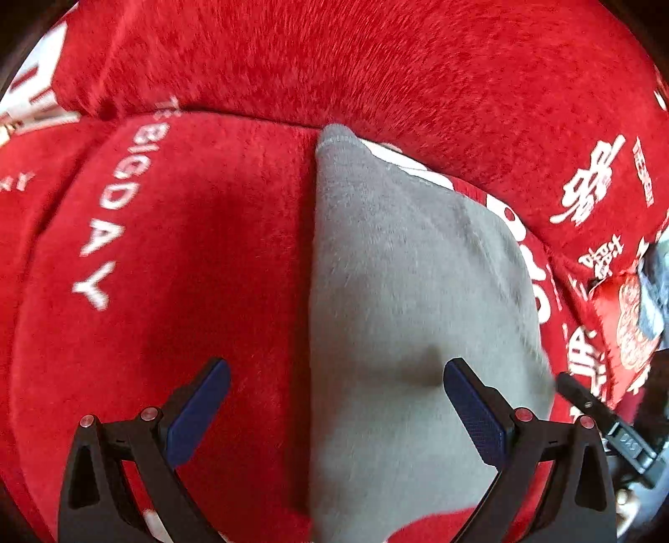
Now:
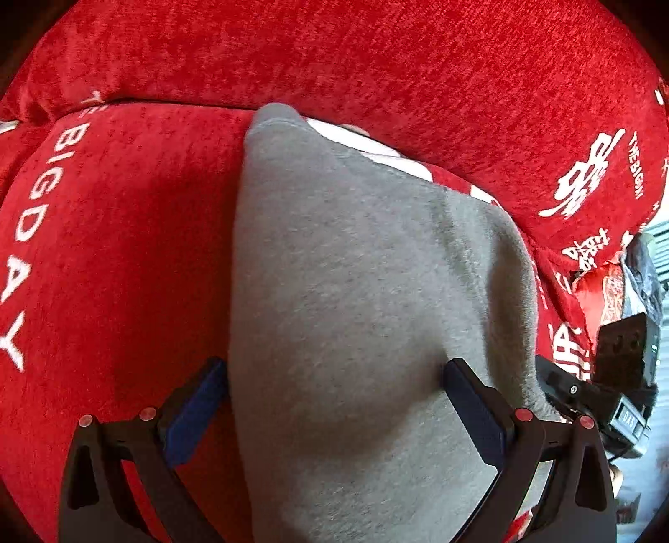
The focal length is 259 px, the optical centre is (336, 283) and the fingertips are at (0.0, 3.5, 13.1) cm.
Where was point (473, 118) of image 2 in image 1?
[484, 137]
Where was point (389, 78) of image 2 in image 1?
[417, 108]
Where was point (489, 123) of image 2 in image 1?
[497, 141]
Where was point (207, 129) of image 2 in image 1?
[277, 140]
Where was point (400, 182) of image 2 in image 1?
[429, 190]
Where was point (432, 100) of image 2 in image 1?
[450, 124]
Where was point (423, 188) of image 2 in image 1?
[447, 195]
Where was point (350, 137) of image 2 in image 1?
[388, 153]
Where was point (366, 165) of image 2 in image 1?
[403, 177]
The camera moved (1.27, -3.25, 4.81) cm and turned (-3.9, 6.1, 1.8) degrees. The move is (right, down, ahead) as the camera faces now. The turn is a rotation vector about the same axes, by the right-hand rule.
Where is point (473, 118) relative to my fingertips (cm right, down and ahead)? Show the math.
Match in image 1: (484, 137)
Lens distortion: too large to triangulate
Depth ~ 16.0 cm
Right of the camera ~ 11.4 cm
Down from the camera ~ -13.7 cm
From the fingertips = (right, down, depth) - fingertips = (11.4, -13.7, 16.0) - (0.0, 3.5, 13.1) = (11.4, -17.2, 2.9) cm
Between the fingers? no
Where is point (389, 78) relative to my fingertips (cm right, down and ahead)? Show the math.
Match in image 1: (417, 108)
Lens distortion: too large to triangulate
Depth ~ 13.4 cm
Right of the camera ~ 3.7 cm
Down from the camera ~ -14.2 cm
From the fingertips = (right, down, depth) - fingertips = (3.7, -14.2, 13.4) - (0.0, 3.5, 13.1) = (3.7, -17.7, 0.3) cm
Between the fingers? no
